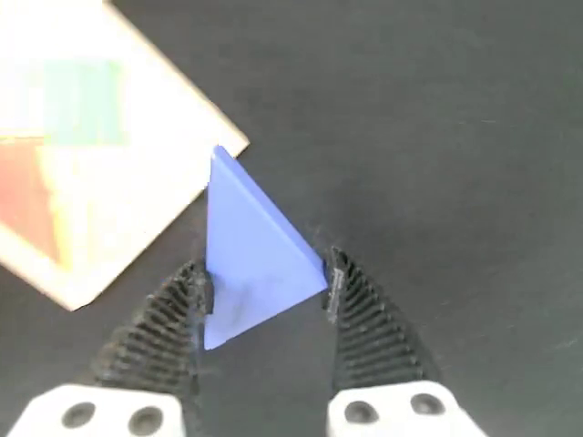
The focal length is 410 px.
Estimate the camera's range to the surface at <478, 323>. About 0.260 meters.
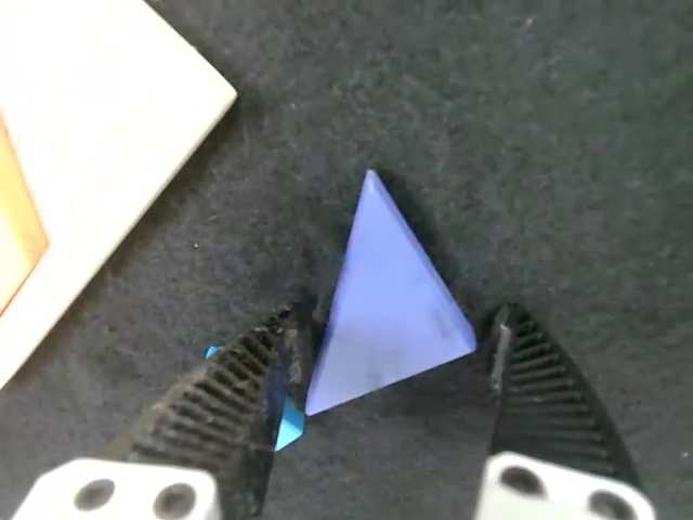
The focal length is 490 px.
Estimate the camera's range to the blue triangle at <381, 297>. About 0.115 meters.
